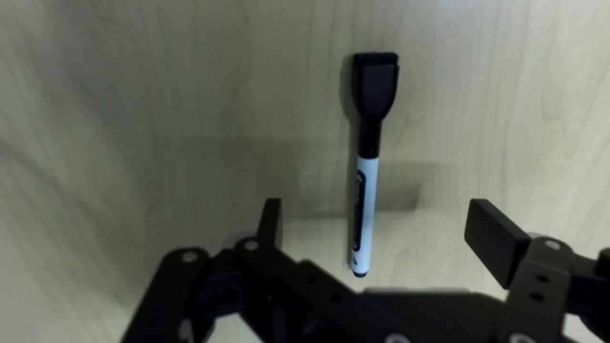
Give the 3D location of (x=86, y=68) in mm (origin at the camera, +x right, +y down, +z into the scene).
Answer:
(-88, -41, 139)

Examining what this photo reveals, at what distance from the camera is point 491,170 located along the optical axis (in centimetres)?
18.6

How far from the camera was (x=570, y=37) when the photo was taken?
0.157 meters

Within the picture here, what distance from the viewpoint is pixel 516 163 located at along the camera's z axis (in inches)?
7.30

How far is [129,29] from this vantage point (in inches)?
5.30

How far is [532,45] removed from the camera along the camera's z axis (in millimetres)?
156

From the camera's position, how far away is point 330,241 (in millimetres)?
195

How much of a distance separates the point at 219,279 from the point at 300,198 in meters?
0.077

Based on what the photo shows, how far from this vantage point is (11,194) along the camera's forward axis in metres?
0.160

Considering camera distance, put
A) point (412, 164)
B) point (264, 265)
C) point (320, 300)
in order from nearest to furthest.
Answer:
point (320, 300)
point (264, 265)
point (412, 164)

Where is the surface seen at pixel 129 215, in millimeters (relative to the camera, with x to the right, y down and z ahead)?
(-87, 21, 172)

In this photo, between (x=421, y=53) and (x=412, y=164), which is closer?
(x=421, y=53)

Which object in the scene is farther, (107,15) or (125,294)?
(125,294)

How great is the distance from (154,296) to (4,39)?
11.7 cm

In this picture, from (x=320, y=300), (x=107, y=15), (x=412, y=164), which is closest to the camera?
(x=320, y=300)

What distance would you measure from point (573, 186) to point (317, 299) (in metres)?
0.188

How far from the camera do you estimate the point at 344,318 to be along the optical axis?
0.076 meters

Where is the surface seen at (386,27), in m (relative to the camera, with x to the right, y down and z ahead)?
(0.033, -0.061, 0.145)

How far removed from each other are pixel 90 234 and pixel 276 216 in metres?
0.104

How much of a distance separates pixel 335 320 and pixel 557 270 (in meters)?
0.065

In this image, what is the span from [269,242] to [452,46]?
114mm

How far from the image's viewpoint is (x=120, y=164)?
0.159 m

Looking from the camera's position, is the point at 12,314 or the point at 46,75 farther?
the point at 12,314
